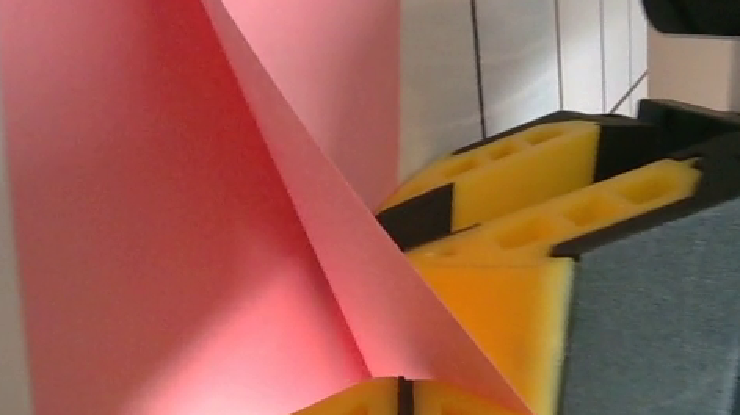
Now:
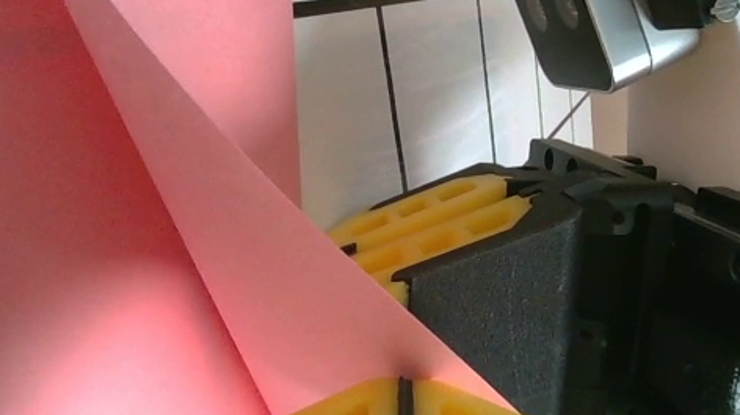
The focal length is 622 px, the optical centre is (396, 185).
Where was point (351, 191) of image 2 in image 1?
[440, 146]
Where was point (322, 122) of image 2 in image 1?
[418, 72]
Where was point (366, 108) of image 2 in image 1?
[455, 62]
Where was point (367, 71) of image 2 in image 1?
[458, 23]
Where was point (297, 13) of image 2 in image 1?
out of view
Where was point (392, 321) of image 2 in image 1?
moved
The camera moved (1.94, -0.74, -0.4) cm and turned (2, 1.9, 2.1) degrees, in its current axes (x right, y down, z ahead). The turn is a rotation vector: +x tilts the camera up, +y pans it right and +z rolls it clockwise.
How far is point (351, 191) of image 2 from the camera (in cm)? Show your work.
In image 1: (440, 146)
Lens distortion: small
With the camera's turn undone = (440, 146) rotated by (-2, -1.9, -2.1) degrees = (418, 167)
Shift in x = 418 - 351 = 67 px
Pixels from centre = 418 - 396 = 22 px
Depth = (focal length * move right - pixels from centre * move ahead) / shift = (622 * 1.94 - 22 * (-0.4)) / 67 = (1206.68 - (-8.8)) / 67 = 1215.48 / 67 = 18.1 cm
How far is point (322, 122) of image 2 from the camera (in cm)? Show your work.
In image 1: (418, 72)
Lens distortion: small
With the camera's turn undone = (418, 72) rotated by (-2, -1.9, -2.1) degrees = (394, 94)
Shift in x = 394 - 322 = 72 px
Pixels from centre = 394 - 396 = -2 px
Depth = (focal length * move right - pixels from centre * move ahead) / shift = (622 * 1.94 - (-2) * (-0.4)) / 72 = (1206.68 - 0.8) / 72 = 1205.88 / 72 = 16.7 cm
